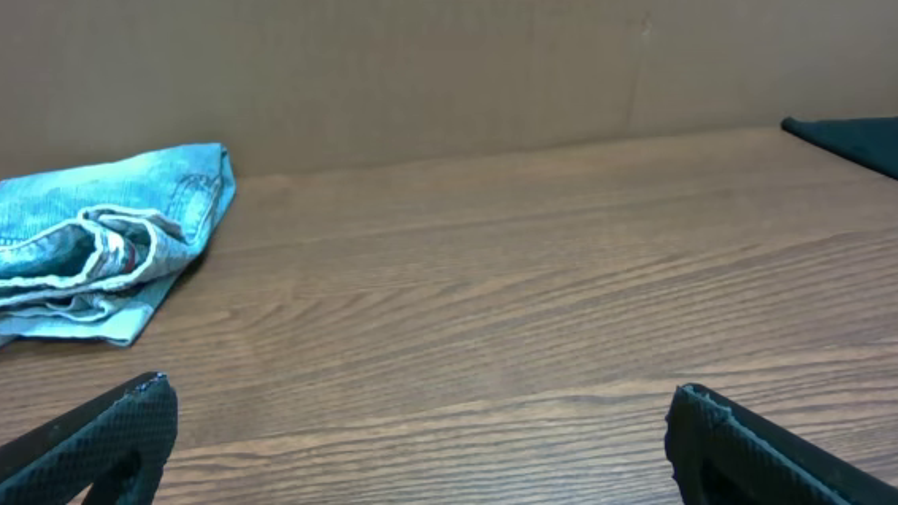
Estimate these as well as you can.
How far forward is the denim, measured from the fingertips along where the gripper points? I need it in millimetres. ~234 mm
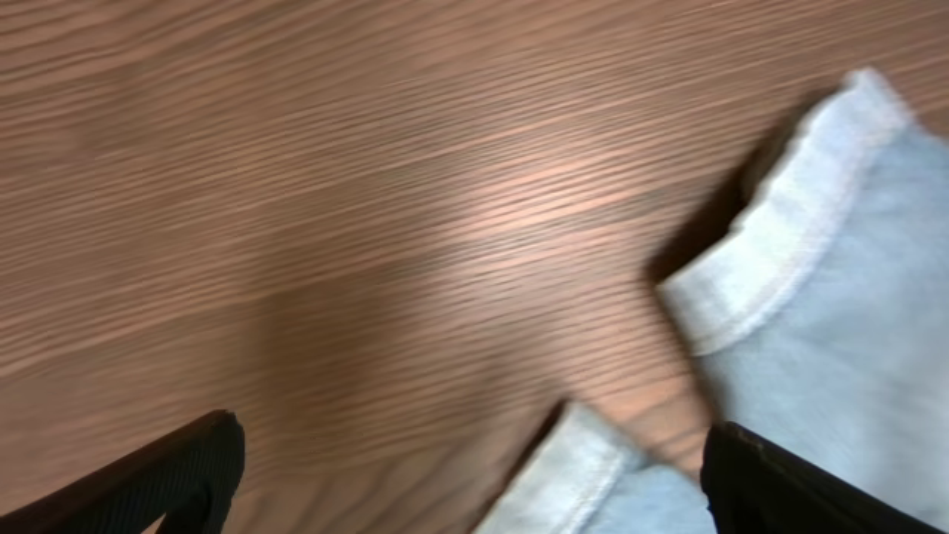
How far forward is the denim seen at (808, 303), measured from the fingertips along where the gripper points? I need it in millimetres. ~133 mm
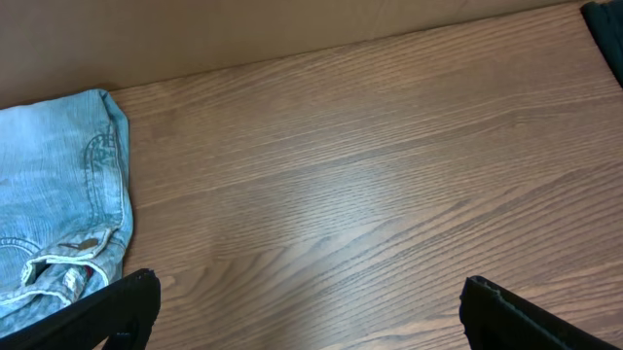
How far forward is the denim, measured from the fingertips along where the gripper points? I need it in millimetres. ~214 mm
